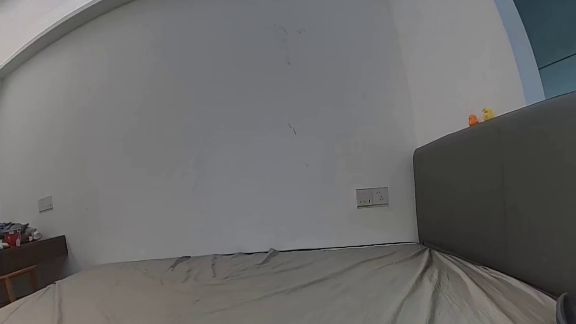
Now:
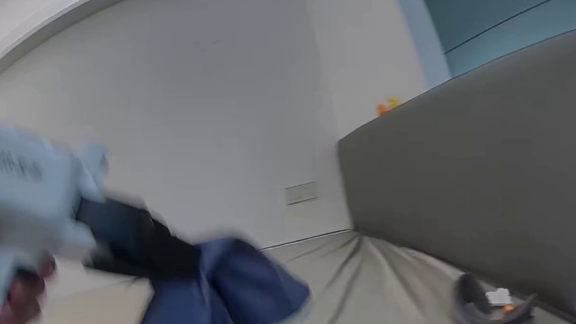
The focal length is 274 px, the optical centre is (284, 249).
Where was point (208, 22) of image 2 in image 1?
[291, 12]
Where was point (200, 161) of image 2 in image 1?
[271, 148]
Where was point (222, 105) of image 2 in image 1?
[300, 96]
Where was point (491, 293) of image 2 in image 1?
out of view
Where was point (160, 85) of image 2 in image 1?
[238, 67]
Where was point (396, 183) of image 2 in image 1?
[482, 196]
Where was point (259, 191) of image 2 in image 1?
[329, 189]
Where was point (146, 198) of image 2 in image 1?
[208, 179]
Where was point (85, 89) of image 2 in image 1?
[158, 61]
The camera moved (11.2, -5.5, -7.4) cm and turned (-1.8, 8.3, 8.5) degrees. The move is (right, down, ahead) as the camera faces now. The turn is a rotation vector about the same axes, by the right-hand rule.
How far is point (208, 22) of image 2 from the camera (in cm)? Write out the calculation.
Match in image 1: (291, 12)
Lens distortion: too large to triangulate
Estimated depth ≈ 120.3 cm
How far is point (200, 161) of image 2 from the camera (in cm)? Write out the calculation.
Match in image 1: (271, 148)
Lens distortion: too large to triangulate
Estimated depth ≈ 138.1 cm
